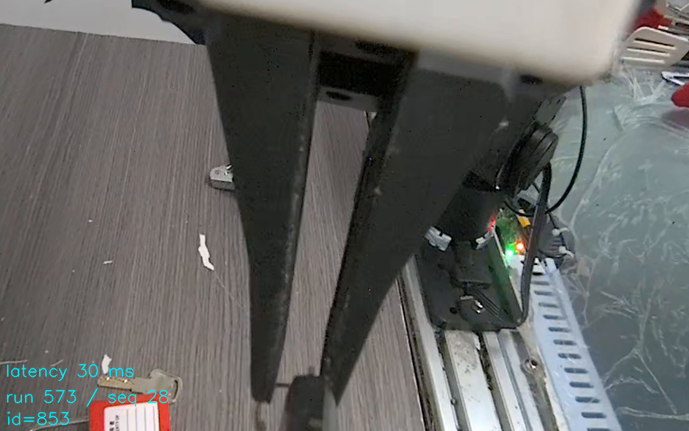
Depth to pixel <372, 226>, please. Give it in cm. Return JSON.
{"estimate_cm": 11.8}
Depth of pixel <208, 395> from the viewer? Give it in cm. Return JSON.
{"estimate_cm": 36.1}
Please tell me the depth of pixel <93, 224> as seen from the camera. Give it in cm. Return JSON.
{"estimate_cm": 43.7}
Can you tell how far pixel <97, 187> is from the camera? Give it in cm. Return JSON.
{"estimate_cm": 46.5}
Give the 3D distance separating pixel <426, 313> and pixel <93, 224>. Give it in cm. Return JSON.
{"estimate_cm": 26.5}
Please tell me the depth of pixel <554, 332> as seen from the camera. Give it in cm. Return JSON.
{"estimate_cm": 45.4}
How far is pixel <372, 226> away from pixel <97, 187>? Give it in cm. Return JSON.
{"estimate_cm": 40.6}
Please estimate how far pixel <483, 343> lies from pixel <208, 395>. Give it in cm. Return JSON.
{"estimate_cm": 20.7}
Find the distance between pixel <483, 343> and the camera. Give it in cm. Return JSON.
{"estimate_cm": 44.0}
